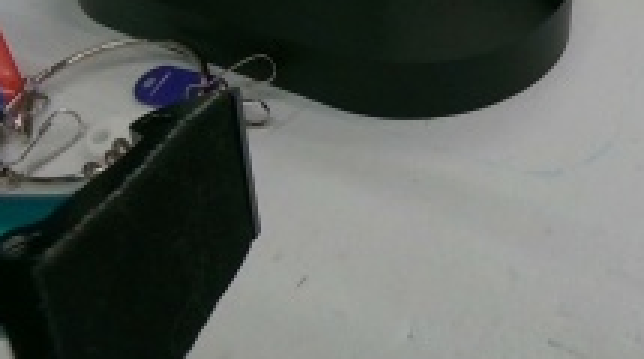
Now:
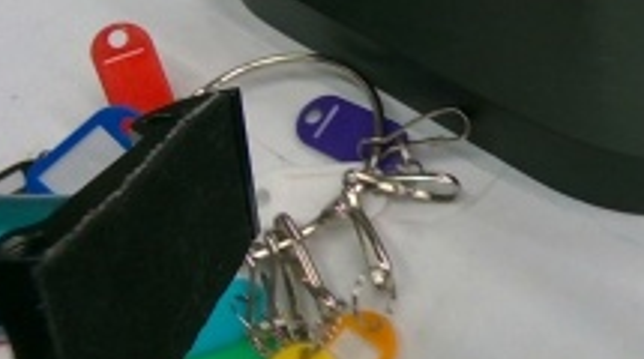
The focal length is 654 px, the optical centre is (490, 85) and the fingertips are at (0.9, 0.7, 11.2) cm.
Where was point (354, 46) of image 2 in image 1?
[188, 26]
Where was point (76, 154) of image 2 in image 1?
out of view
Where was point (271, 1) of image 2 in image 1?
[116, 3]
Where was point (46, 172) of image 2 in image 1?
out of view
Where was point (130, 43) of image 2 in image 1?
out of view
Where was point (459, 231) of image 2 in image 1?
[268, 143]
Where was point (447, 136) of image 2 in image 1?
[259, 80]
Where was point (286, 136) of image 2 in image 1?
[125, 98]
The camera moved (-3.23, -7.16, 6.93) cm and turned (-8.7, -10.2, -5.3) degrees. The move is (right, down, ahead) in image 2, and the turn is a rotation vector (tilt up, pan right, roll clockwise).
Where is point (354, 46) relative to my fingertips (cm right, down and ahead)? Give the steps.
Same point in image 1: (188, 26)
Lens distortion: small
Corrected for the turn = (188, 26) rotated by (8.7, 10.2, 5.3) degrees = (324, -91)
Disparity in y = -91 − 46 = -137 px
Pixels from centre = -91 − 85 = -176 px
Depth = (focal length × move down − pixels from centre × move ahead) ÷ disparity = (654 × (-7.16) − (-176) × 6.93) ÷ (-137) = (-4682.64 − (-1219.68)) ÷ (-137) = -3462.96 ÷ (-137) = 25.3 cm
Right of the camera = (x − centre x) × depth ÷ focal length = (354 − 490) × 25.3 ÷ 654 = -5.3 cm
Down from the camera = (y − centre y) × depth ÷ focal length = (46 − 85) × 25.3 ÷ 654 = -1.5 cm
From the fingertips = (right, down, depth) − fingertips = (-5.3, -1.5, 25.3) − (0.9, 0.7, 11.2) = (-6.2, -2.2, 14.1) cm
Would closing now pinch that exact spot? no
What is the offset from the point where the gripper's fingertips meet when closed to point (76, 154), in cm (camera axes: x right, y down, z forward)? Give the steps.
Same point in image 1: out of view, so can't triangulate
Depth ≈ 21.8 cm
Right of the camera ≈ -14.0 cm
Down from the camera ≈ 2.3 cm
From the fingertips = (right, down, depth) − fingertips = (-14.0, 2.3, 21.8) − (0.9, 0.7, 11.2) = (-14.9, 1.6, 10.6) cm
Would closing now pinch that exact spot? no
